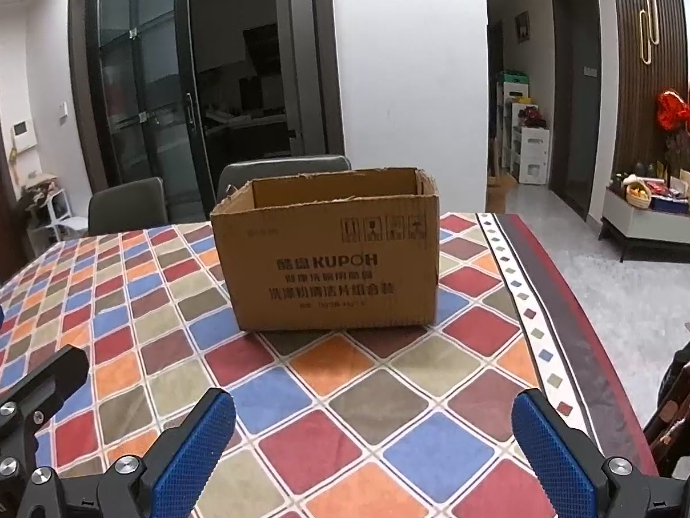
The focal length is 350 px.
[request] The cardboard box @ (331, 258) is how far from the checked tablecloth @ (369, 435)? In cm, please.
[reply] 17.3 cm
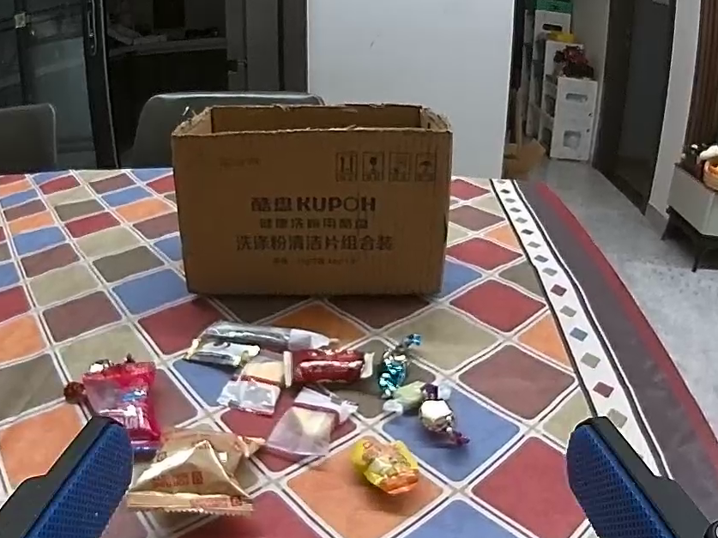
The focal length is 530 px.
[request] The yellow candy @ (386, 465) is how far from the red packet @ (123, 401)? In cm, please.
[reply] 17.7 cm
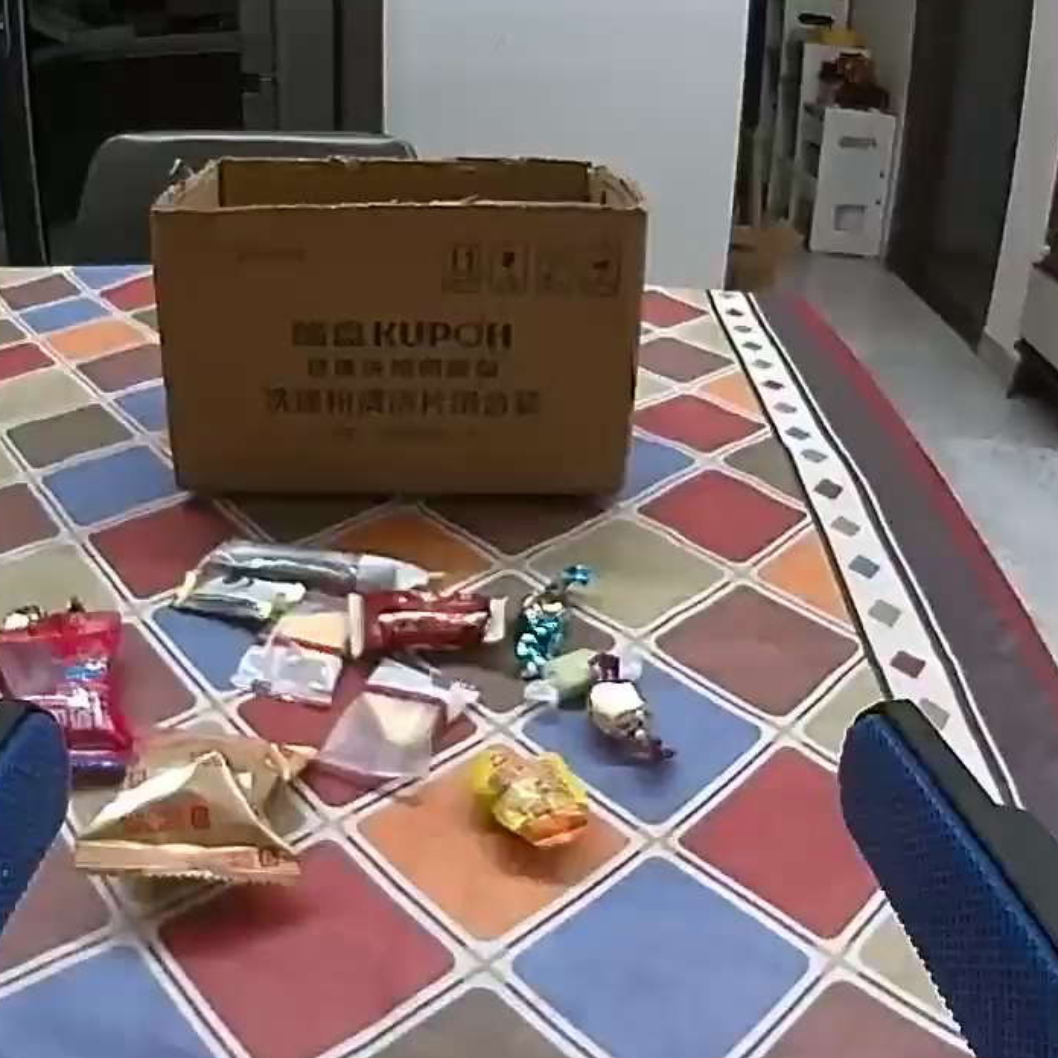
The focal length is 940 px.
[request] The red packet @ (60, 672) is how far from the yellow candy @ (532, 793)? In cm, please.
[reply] 18.1 cm
